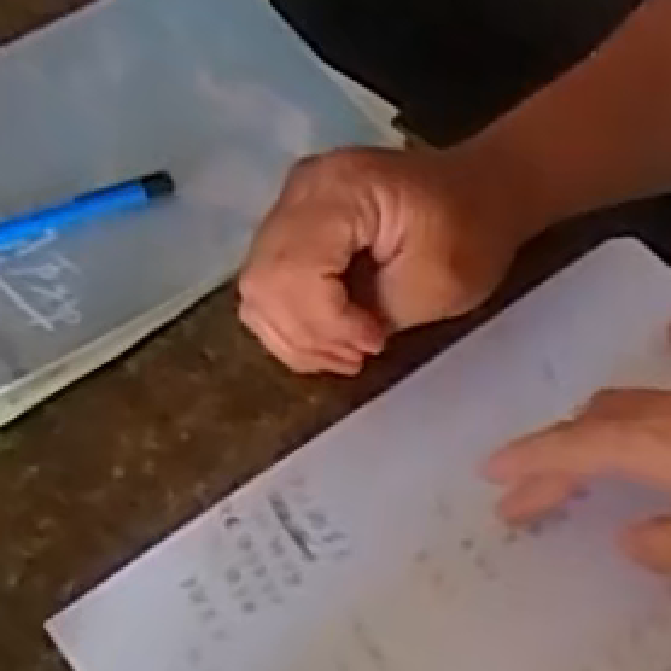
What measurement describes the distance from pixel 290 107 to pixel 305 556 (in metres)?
0.22

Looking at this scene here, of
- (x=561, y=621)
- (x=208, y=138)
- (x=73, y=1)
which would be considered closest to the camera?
(x=561, y=621)

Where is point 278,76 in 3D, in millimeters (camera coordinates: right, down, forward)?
(-26, -121, 660)

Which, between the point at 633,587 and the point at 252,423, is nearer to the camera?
the point at 633,587

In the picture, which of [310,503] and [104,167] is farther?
[104,167]

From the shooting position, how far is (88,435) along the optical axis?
1.876ft

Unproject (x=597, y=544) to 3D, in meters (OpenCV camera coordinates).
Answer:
(0.099, 0.079, 0.521)

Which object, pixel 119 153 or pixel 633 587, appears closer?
pixel 633 587

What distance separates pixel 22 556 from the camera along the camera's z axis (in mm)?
542

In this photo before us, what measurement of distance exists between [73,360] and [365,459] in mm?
132

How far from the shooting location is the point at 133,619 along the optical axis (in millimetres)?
524

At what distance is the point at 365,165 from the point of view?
20.71 inches

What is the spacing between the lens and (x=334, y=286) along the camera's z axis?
512 mm

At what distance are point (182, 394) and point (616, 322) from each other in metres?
0.18

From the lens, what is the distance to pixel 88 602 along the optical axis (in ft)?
1.73

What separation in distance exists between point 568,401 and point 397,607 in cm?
11.0

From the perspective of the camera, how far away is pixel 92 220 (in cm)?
61.9

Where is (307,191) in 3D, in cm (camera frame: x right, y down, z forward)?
(-1.0, -5.4, 53.1)

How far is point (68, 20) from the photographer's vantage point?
69.2 cm

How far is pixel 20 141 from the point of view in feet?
2.14

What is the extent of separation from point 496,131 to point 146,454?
201 millimetres

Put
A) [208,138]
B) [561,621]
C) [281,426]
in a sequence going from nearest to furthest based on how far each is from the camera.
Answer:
[561,621], [281,426], [208,138]

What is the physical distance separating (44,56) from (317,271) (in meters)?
0.24
